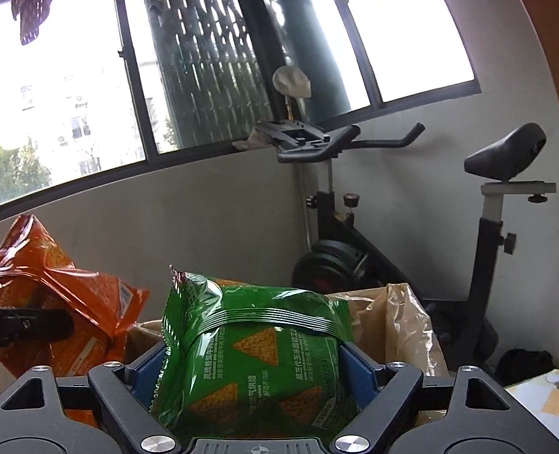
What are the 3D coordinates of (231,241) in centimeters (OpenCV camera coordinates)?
(-19.7, 5.8, 133.8)

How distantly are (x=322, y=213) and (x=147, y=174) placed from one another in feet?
2.141

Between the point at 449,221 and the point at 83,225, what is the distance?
126.6 centimetres

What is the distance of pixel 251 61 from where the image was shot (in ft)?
5.732

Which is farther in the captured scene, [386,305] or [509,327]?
[509,327]

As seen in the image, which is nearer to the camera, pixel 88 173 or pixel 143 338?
pixel 143 338

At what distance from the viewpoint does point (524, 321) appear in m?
0.856

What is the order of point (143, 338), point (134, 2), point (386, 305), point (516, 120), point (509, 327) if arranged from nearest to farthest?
point (386, 305) < point (143, 338) < point (516, 120) < point (509, 327) < point (134, 2)

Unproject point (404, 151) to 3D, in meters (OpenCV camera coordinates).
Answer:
(0.460, -0.285, 1.133)

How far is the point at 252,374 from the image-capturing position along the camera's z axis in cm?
9.9

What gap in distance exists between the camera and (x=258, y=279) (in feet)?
4.604

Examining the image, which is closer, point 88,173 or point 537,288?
point 537,288

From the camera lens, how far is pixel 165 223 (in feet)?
3.869

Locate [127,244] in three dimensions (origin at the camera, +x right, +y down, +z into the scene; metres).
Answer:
(-0.538, 0.052, 1.083)

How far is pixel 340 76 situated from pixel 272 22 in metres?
0.605

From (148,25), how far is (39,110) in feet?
2.397

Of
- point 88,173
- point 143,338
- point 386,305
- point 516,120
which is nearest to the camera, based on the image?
point 386,305

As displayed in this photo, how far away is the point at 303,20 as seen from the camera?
4.941 ft

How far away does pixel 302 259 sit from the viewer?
4.253 feet

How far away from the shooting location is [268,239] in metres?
1.446

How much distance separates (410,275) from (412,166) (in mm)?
430

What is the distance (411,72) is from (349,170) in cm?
51.1

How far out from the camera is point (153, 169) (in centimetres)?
127.1
